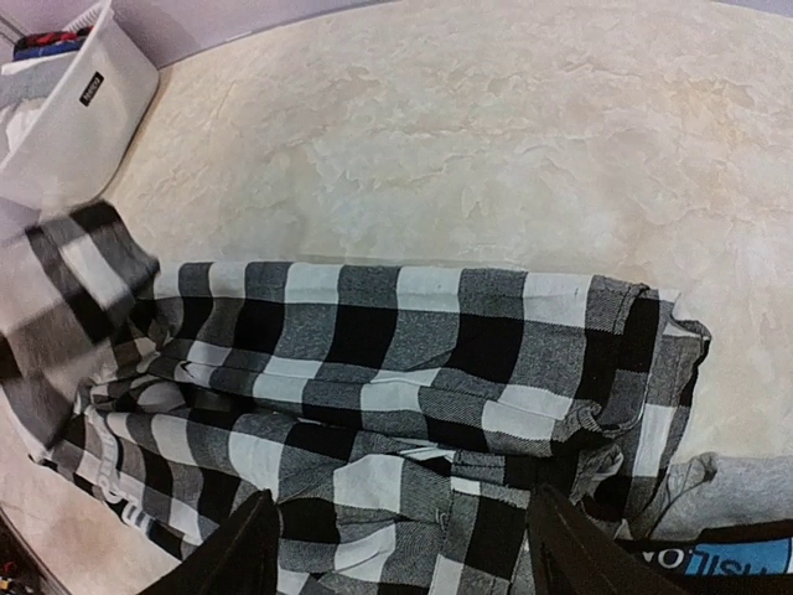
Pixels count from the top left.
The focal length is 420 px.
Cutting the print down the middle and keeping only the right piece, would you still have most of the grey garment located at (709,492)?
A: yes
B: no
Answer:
A
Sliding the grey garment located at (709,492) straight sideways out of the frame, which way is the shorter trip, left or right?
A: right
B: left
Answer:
A
